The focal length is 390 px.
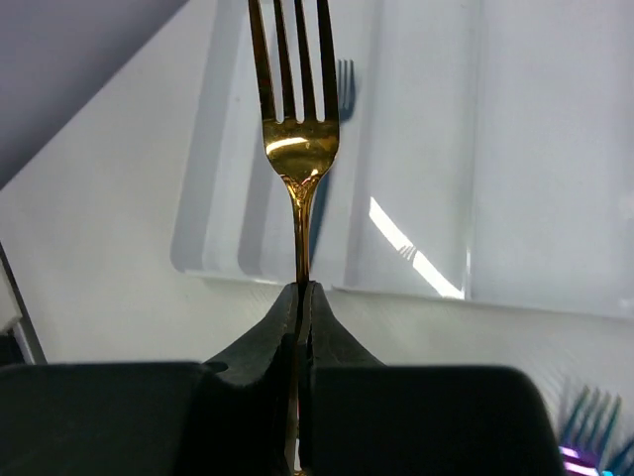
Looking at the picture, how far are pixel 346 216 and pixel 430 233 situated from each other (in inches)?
2.53

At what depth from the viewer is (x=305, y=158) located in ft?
0.435

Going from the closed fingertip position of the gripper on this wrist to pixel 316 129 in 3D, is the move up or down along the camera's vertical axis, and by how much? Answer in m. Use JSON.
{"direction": "up", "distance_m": 0.057}

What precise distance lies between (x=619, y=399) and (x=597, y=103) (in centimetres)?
18.9

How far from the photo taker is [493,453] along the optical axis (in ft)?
0.096

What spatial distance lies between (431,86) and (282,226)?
0.160 meters

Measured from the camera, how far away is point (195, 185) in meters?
0.323

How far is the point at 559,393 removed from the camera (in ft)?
0.778

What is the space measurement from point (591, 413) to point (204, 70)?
0.369 metres

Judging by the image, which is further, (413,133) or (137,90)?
(137,90)

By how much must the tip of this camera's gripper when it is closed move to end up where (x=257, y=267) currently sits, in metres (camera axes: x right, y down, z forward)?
(-0.045, 0.002, 0.171)

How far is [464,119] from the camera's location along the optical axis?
0.949ft

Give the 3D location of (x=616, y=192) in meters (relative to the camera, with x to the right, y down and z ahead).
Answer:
(0.191, -0.031, 0.248)

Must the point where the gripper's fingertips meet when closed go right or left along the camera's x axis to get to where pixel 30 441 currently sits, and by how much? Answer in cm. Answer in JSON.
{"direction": "left", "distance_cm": 1.7}

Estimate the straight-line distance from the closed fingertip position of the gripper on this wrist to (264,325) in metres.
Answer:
0.049

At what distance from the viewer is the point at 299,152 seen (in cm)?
13.3

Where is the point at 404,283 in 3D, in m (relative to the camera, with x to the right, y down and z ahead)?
(0.061, 0.030, 0.280)

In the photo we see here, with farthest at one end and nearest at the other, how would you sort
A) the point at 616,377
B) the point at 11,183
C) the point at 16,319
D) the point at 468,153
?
the point at 11,183, the point at 16,319, the point at 468,153, the point at 616,377

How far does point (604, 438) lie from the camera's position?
225 millimetres

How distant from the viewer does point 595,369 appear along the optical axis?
0.767ft

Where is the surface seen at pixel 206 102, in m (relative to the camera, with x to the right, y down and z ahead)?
(-0.095, -0.117, 0.331)

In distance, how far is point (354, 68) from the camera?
325 mm

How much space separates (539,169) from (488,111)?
2.20 inches

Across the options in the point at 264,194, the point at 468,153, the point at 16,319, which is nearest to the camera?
the point at 468,153

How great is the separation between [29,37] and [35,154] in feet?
0.478

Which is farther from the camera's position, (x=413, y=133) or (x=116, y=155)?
(x=116, y=155)

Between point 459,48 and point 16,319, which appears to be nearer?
point 459,48
